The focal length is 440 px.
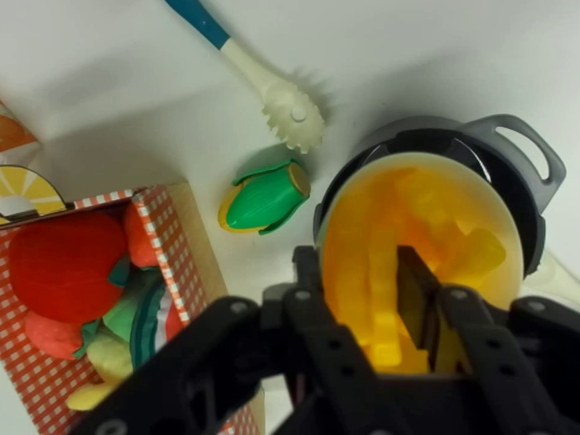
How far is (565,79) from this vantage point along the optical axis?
278 mm

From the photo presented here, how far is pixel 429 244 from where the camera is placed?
17.1 cm

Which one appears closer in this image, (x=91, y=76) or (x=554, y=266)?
(x=554, y=266)

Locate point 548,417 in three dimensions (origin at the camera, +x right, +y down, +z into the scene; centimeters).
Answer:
(4.3, 3.4, 7.6)

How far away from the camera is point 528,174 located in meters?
0.228

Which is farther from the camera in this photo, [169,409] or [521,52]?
[521,52]

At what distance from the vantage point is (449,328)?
0.111 m

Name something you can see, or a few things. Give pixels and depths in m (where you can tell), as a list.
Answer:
- toy corn (268, 202): 0.312 m
- white bowl (503, 212)
- white-headed utensil (295, 115): 0.313 m
- black pot (419, 140): 0.234 m

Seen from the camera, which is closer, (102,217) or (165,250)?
(165,250)

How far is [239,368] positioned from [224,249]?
0.272 m

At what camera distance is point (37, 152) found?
1.258 feet

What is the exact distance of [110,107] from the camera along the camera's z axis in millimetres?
352

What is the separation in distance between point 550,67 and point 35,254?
352 mm

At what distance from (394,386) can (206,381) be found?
4.0cm

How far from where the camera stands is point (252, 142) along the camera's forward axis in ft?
1.108

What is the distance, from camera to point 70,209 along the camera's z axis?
0.276 m

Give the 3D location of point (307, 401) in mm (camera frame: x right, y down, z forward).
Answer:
(3, 37, 90)

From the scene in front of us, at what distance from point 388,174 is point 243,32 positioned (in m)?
0.187
